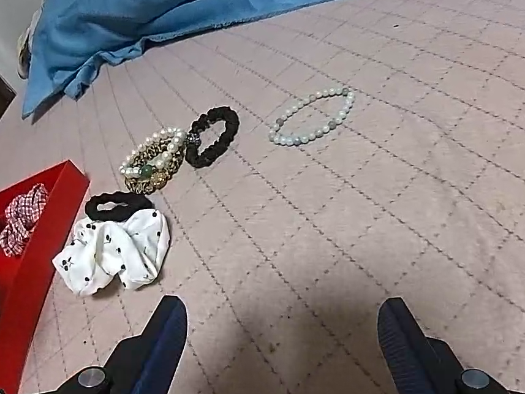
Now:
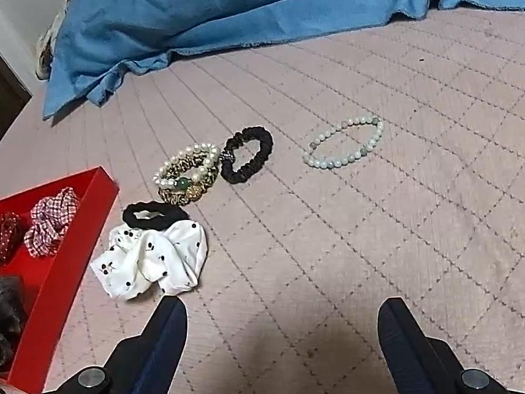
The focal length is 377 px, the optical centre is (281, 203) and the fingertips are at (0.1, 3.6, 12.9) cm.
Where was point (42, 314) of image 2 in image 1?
[12, 314]
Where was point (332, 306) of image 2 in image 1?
[296, 295]
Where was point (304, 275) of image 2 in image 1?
[266, 262]
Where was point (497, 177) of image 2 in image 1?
[480, 144]
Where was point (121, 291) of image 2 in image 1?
[81, 287]
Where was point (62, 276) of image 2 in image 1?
[32, 275]
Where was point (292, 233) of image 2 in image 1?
[255, 216]
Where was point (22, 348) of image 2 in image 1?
out of view
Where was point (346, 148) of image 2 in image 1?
[314, 123]
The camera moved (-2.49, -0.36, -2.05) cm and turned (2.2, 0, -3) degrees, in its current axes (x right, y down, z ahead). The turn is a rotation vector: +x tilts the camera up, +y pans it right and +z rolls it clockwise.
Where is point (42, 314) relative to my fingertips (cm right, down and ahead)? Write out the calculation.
Same point in image 1: (12, 314)
Lens distortion: too large to triangulate
Depth by eye ≈ 25.4 cm
Right of the camera ≈ -19.6 cm
Down from the camera ≈ 9.1 cm
Offset = (right, down, depth) - fingertips = (-19.6, 9.1, 25.4) - (0.1, 3.6, 12.9) = (-19.7, 5.5, 12.5) cm
If I closed now, would that point be between the fingertips? no
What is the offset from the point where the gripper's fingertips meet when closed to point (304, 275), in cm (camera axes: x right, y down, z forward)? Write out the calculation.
Same point in image 1: (266, 262)
Lens distortion: small
With the camera's turn undone = (266, 262) rotated by (-2.2, 0, 3) degrees = (262, 276)
Shift in x = 262 - 304 = -42 px
Pixels from centre = 262 - 281 = -19 px
Depth = (focal length × move right - pixels from centre × move ahead) / shift = (377 × (-2.49) - (-19) × (-2.05)) / (-42) = (-938.73 - 38.95) / (-42) = -977.68 / (-42) = 23.3 cm
Right of the camera = (x - centre x) × depth / focal length = (304 - 281) × 23.3 / 377 = 1.4 cm
Down from the camera = (y - centre y) × depth / focal length = (275 - 203) × 23.3 / 377 = 4.4 cm
Offset = (right, down, depth) - fingertips = (1.4, 4.4, 23.3) - (0.1, 3.6, 12.9) = (1.3, 0.8, 10.4) cm
If I closed now, would that point be between the fingertips? no
